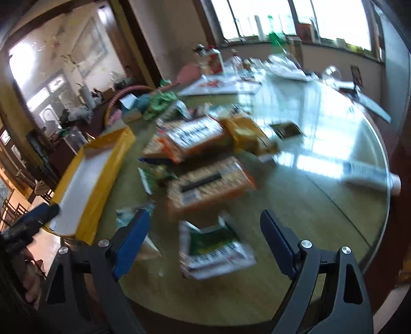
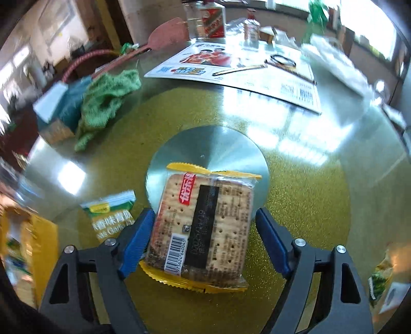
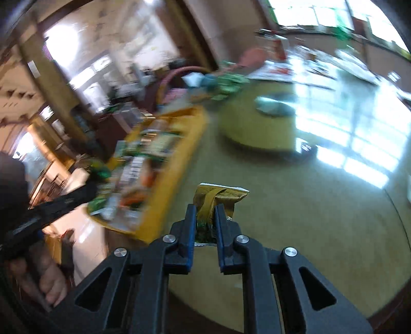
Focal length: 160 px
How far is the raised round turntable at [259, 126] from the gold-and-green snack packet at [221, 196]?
23.5 cm
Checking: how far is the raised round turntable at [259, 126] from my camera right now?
30.1 cm
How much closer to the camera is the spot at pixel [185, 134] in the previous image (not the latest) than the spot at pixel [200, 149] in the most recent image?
16.8 cm
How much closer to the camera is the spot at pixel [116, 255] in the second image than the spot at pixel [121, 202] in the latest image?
18.0 cm
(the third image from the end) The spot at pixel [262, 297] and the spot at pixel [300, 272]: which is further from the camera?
the spot at pixel [262, 297]
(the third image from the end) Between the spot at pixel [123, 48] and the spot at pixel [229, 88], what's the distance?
152.1 cm
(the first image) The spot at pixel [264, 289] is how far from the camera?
13.1 cm
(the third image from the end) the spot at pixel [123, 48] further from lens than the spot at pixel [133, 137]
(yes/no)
yes
